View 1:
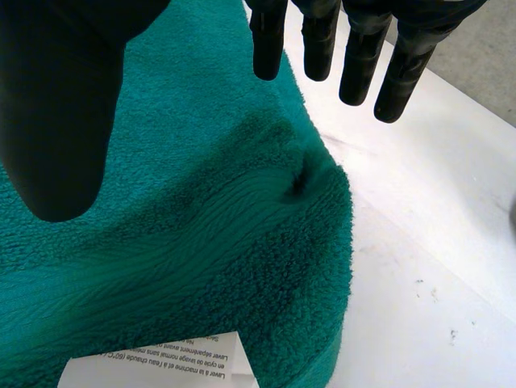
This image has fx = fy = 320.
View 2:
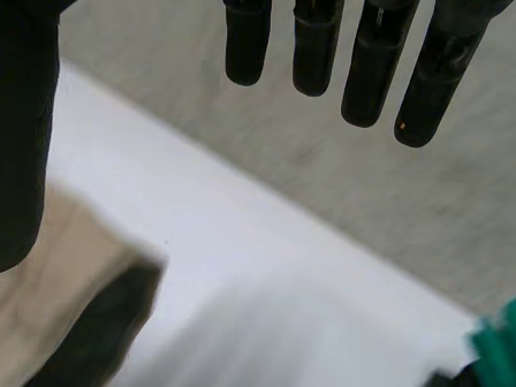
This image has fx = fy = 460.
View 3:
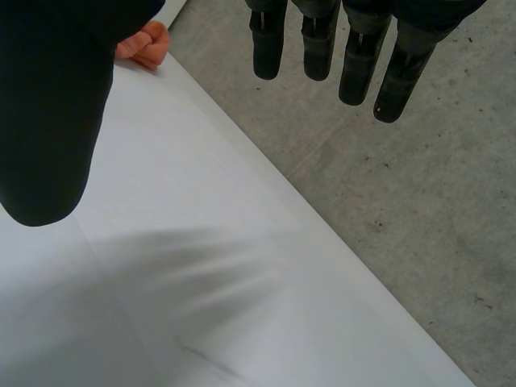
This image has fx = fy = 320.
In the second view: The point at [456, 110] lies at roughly 58.8 centimetres from the camera.
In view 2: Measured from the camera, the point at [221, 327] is 37.3 centimetres away.
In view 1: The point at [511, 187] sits 37.9 centimetres from the camera.
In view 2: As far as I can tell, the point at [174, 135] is 71.4 centimetres from the camera.
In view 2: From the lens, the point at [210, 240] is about 48.3 centimetres away.
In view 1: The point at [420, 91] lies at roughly 50.6 centimetres from the camera.
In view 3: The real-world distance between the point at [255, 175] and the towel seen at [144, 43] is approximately 27.5 centimetres.
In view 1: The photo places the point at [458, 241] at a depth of 26.0 centimetres.
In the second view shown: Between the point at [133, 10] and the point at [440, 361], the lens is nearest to the point at [440, 361].
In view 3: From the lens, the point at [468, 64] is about 56.9 centimetres away.
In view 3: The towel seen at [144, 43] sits 50.2 centimetres from the camera.
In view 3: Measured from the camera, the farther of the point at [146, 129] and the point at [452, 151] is the point at [452, 151].
